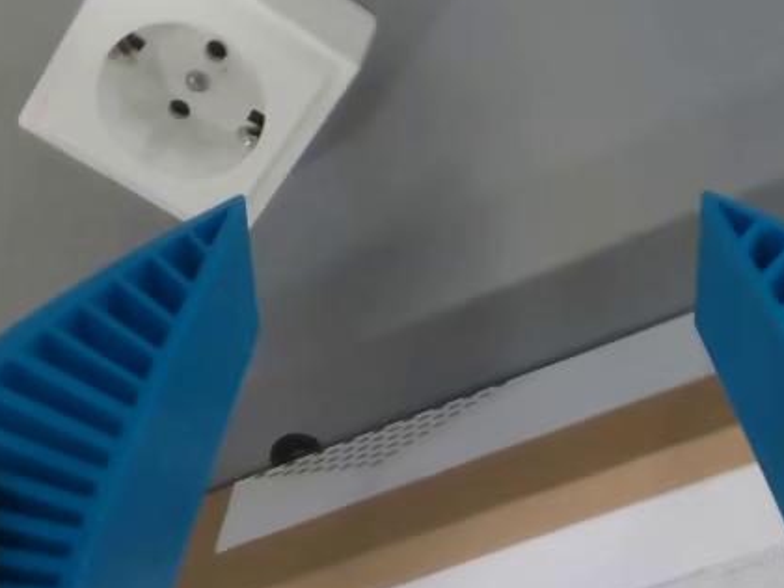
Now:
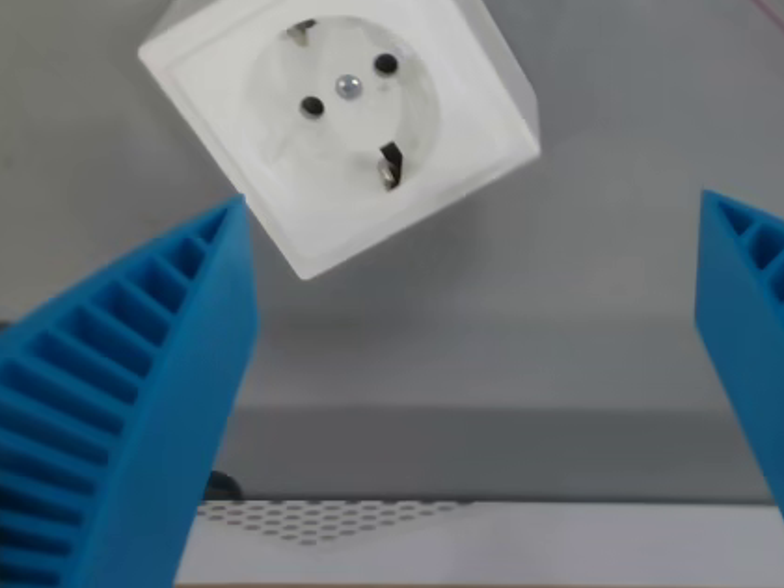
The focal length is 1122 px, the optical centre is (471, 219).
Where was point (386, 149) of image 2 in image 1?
[252, 117]
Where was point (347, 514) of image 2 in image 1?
[406, 429]
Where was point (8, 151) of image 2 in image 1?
[8, 243]
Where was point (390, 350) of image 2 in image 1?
[374, 281]
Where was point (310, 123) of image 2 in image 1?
[183, 121]
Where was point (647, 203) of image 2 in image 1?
[518, 69]
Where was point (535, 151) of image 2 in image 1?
[353, 68]
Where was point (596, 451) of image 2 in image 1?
[589, 296]
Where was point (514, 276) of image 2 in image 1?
[442, 177]
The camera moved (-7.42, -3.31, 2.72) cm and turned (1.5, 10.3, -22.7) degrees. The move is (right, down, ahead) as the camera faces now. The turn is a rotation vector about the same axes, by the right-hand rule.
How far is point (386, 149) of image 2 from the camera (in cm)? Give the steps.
In image 1: (252, 117)
Lens distortion: small
Corrected for the turn = (252, 117) rotated by (-1.5, -10.3, 22.7) degrees = (94, 21)
Disparity in x = 94 - 386 = -292 px
Pixels from centre = 94 - 471 = -377 px
Depth = (focal length * move right - pixels from centre * move ahead) / disparity = (1122 * (-7.42) - (-377) * 2.72) / (-292) = (-8325.24 - (-1025.44)) / (-292) = -7299.8 / (-292) = 25.0 cm
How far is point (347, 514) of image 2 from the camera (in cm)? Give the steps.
In image 1: (406, 429)
Lens distortion: small
Corrected for the turn = (406, 429) rotated by (-1.5, -10.3, 22.7) degrees = (118, 383)
Disparity in x = 118 - 347 = -229 px
Pixels from centre = 118 - 471 = -353 px
Depth = (focal length * move right - pixels from centre * move ahead) / disparity = (1122 * (-7.42) - (-353) * 2.72) / (-229) = (-8325.24 - (-960.16)) / (-229) = -7365.08 / (-229) = 32.2 cm
